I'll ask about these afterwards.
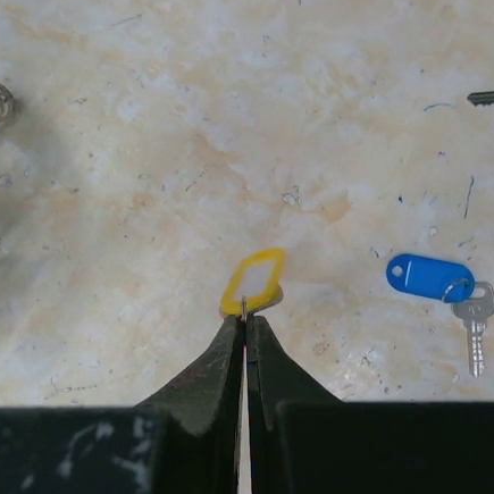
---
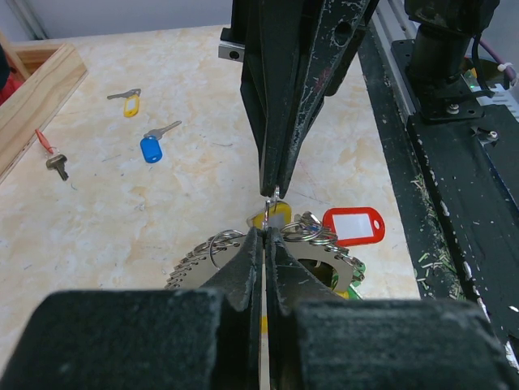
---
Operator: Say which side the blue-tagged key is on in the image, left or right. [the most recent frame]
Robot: left
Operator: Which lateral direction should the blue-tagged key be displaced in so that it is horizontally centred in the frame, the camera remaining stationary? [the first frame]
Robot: left
